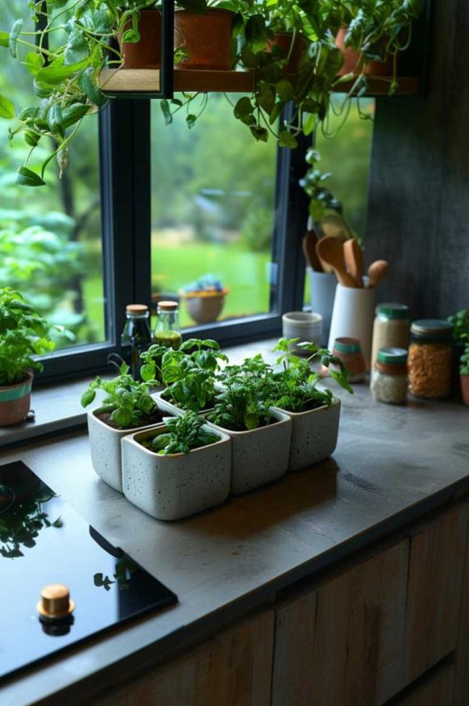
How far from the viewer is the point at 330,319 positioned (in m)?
2.26

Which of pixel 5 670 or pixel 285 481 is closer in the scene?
pixel 5 670

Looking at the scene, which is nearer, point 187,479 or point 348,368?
point 187,479

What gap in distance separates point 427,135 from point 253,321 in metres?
0.64

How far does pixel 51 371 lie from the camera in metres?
1.91

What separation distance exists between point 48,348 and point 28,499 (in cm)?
37

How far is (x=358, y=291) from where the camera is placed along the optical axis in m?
2.06

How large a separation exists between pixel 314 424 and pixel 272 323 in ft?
2.61

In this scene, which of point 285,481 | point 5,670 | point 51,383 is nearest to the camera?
point 5,670

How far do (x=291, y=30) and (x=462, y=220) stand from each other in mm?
651

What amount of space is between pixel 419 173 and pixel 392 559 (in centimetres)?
107

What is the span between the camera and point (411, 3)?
1.86 meters

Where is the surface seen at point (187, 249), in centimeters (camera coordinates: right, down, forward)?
(-16, -35, 292)

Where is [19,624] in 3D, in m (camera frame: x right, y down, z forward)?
(-0.28, 0.36, 1.11)

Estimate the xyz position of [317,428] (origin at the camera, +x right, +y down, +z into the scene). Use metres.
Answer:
(0.15, 0.14, 1.58)

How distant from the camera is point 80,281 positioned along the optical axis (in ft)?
10.9

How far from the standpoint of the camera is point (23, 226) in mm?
3495

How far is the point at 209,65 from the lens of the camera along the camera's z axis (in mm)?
1502

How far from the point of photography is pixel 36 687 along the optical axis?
100 cm

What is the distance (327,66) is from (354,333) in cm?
63

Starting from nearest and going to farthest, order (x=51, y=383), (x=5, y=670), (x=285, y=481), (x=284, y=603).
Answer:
(x=5, y=670), (x=284, y=603), (x=285, y=481), (x=51, y=383)

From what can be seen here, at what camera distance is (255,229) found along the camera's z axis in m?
2.51

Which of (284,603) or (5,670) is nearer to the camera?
(5,670)
